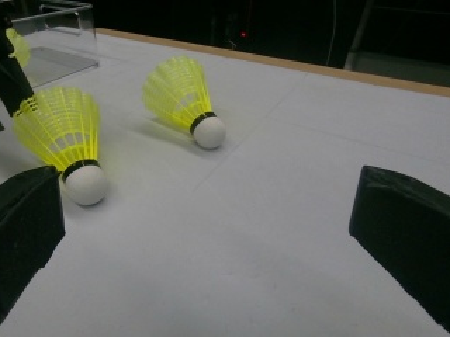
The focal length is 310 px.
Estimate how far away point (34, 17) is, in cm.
32.6
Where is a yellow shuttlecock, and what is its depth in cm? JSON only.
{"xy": [176, 98], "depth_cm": 25.6}
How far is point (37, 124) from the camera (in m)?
0.211
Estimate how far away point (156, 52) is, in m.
0.475
